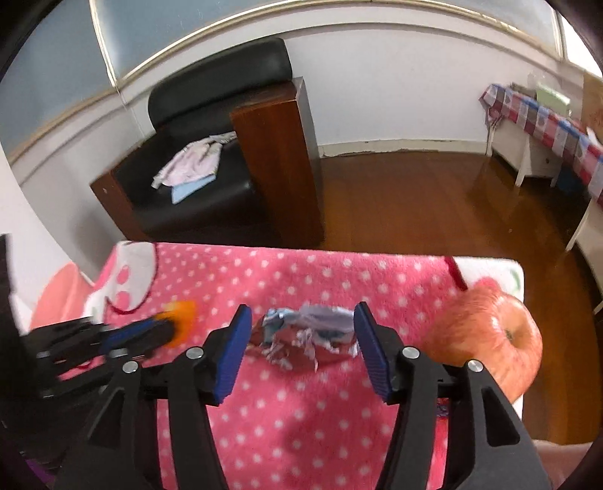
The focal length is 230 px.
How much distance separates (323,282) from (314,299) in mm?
15

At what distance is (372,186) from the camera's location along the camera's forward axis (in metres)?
1.113

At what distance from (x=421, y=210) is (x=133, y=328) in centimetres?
107.4

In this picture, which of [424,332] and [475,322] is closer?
[475,322]

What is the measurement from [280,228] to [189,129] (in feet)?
2.399

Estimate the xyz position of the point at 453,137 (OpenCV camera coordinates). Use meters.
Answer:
(0.983, -0.723, 1.149)

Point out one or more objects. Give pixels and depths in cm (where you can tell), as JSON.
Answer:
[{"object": "black armchair", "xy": [235, 178], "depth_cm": 67.2}, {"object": "crumpled wrapper", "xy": [305, 332], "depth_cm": 13.8}, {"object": "red apple", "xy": [490, 339], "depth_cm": 6.9}, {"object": "pink bin", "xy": [53, 298]}]

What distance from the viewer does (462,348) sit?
0.248 feet

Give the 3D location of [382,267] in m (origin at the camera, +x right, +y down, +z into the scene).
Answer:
(0.063, 0.015, 0.176)

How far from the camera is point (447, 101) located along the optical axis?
0.976 metres

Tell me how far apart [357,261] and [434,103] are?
1409 millimetres

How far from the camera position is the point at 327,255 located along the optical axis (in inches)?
7.67

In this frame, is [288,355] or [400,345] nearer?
[400,345]

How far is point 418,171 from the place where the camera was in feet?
3.718

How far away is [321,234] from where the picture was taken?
827 millimetres

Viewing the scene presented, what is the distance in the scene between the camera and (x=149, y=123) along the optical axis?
1.158 metres

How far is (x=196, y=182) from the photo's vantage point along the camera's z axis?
703 millimetres

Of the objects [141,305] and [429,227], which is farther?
[429,227]
